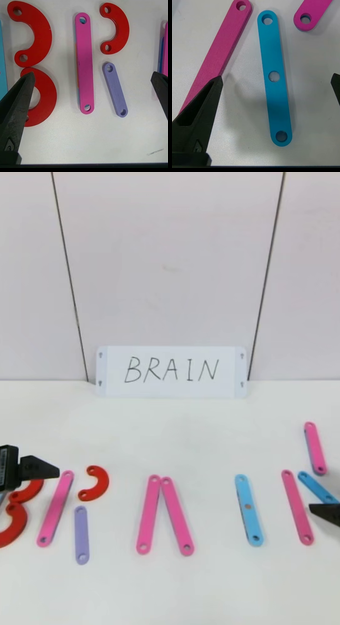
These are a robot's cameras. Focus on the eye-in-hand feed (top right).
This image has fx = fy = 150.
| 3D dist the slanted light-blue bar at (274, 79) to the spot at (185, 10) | 11 cm |
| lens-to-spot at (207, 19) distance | 15 cm |
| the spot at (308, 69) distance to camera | 13 cm |
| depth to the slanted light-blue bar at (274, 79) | 13 cm |
